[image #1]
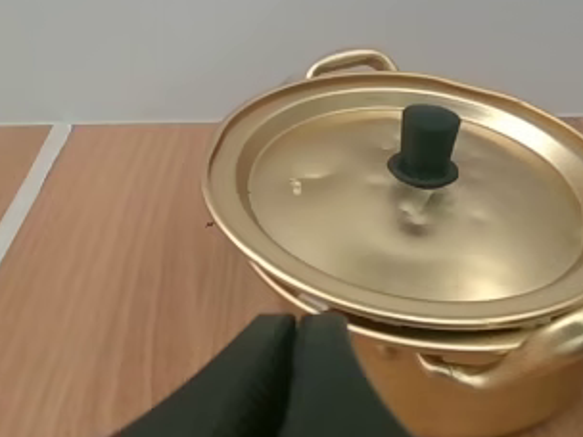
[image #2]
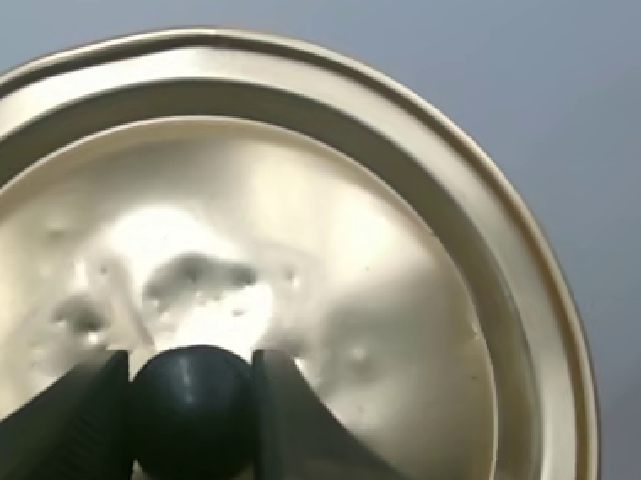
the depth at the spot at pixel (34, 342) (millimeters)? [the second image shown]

about 139 mm

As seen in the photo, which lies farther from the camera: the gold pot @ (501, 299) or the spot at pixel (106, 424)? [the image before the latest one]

the spot at pixel (106, 424)

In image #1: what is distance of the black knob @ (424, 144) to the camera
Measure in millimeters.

about 274 mm

